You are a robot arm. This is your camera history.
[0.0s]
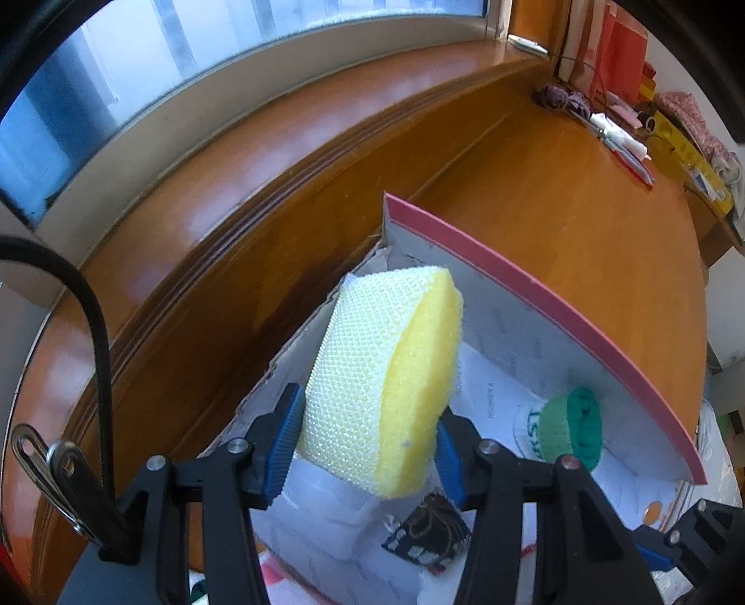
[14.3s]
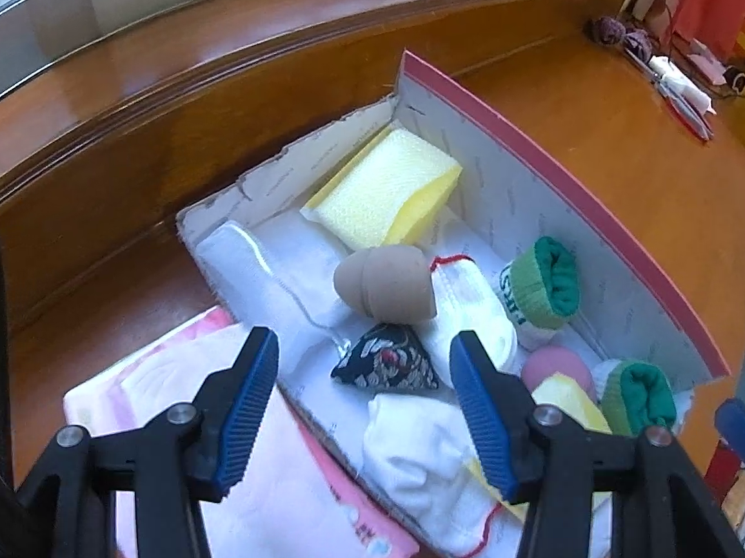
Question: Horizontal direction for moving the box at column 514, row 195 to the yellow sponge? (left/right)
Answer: left

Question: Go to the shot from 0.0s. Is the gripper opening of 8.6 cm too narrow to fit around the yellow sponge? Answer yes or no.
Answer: no

